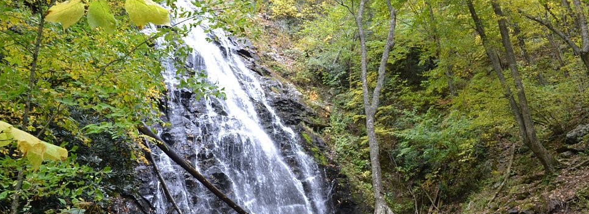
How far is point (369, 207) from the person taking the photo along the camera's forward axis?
1073 centimetres

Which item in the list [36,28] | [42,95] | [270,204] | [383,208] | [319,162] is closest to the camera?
[42,95]

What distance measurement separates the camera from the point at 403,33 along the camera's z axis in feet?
39.6

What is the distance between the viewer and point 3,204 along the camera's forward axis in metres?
4.43

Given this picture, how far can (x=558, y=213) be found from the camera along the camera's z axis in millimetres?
6567

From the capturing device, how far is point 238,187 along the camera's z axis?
8.92 m

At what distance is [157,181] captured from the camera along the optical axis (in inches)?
302

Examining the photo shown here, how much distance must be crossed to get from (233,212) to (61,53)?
607 cm

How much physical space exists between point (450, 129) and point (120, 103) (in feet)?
29.8

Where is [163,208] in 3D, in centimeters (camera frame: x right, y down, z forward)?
(-276, 213, 732)

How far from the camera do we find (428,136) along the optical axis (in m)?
10.8

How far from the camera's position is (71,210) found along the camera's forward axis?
2.24m

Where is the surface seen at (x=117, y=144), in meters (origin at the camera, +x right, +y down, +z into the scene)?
(-3.29, 0.70, 6.42)

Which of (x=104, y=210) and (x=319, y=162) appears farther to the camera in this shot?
(x=319, y=162)

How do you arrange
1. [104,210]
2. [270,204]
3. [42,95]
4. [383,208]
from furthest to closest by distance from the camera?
[270,204] > [383,208] > [104,210] > [42,95]

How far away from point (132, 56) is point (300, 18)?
17.5m

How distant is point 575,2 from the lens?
28.9 ft

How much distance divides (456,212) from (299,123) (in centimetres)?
553

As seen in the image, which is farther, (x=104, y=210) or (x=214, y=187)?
(x=104, y=210)

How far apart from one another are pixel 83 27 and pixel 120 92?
0.90m

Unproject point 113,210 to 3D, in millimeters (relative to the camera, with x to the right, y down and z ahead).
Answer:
(-3245, 1845, 6177)

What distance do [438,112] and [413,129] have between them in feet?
5.87

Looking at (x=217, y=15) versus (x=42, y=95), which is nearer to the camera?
(x=42, y=95)
